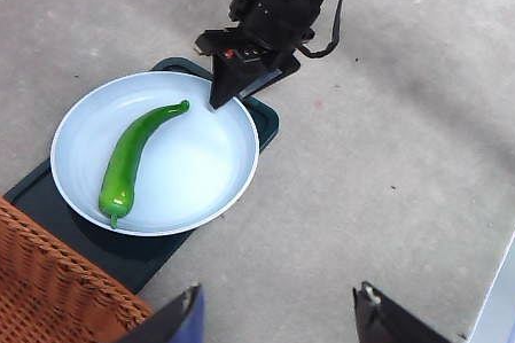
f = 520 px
The lateral offset of the basket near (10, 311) from the gripper fingertips is 22.5 cm to the left.
From the viewpoint of this photo, the basket is 43.5 cm away.
The separation between the fingertips and the tray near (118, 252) measures 38.0 cm.
To be in line with the pepper, the fingertips should slide 14.4 cm to the left.
